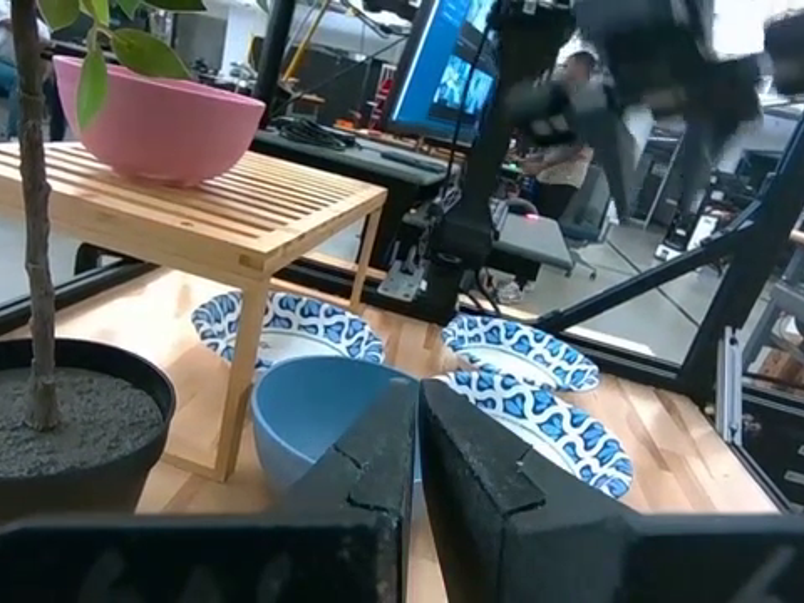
The lateral and vertical move bringing the gripper in line with the dark pot near (17, 438) is 7 inches to the left and 3 inches down.
The camera is separated from the dark pot near (17, 438) by 10 inches.
